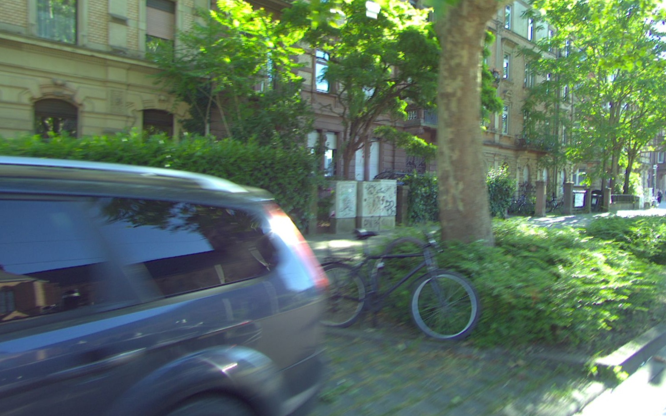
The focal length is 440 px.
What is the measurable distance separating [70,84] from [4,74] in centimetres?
166

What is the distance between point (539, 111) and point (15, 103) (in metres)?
29.7

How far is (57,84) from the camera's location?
41.4ft

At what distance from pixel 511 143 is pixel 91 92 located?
27782 mm

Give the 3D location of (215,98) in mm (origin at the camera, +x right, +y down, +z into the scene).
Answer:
(-4300, -3852, 15953)

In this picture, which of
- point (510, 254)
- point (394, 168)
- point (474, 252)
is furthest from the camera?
point (394, 168)

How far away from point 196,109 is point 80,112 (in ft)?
12.2

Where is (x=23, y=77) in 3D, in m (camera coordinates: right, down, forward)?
(-8.74, -3.55, 12.08)

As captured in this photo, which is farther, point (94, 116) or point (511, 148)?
point (511, 148)

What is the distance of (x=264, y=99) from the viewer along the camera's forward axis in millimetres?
11739

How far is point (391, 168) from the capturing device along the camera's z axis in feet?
65.9

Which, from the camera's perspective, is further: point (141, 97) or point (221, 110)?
point (141, 97)

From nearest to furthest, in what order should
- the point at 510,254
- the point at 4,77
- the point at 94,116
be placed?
the point at 510,254, the point at 4,77, the point at 94,116

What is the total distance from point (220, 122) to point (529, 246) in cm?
1289

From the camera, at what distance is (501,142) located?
30.5 m

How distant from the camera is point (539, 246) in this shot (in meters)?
5.60

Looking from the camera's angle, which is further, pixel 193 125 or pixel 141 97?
pixel 193 125

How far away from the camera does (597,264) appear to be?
15.8 feet

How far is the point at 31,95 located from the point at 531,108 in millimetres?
31261

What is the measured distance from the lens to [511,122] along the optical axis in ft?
107

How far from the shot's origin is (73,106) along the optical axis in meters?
13.2

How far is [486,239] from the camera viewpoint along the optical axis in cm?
549

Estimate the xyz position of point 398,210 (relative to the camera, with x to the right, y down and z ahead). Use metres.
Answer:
(2.11, 0.07, 14.53)
